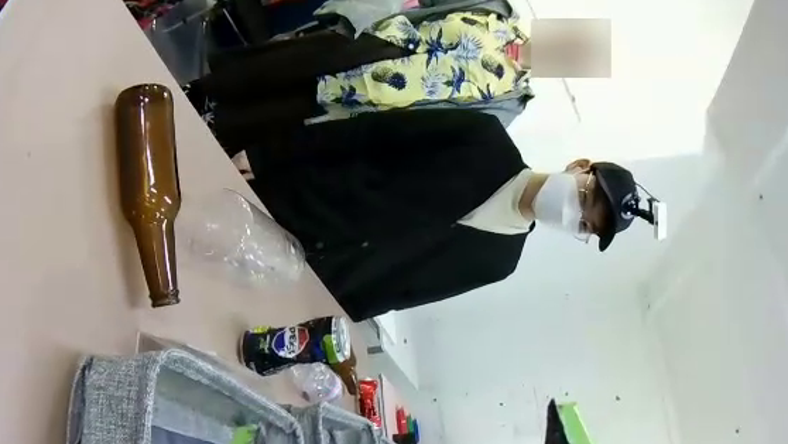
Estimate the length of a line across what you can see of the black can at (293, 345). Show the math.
Actual size ≈ 13.3 cm
Endpoints: (240, 353), (349, 338)
Apparent size = √((349 − 240)² + (353 − 338)²) = 110 px
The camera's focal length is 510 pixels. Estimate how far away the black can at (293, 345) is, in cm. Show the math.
Distance = focal length × actual size / apparent size = 510 × 13.3 / 110 = 61.7 cm
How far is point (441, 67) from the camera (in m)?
1.228
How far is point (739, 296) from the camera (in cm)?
221.6
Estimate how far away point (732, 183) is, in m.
2.104
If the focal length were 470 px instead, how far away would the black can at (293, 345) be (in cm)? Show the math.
Distance = focal length × actual size / apparent size = 470 × 13.3 / 110 = 56.8 cm
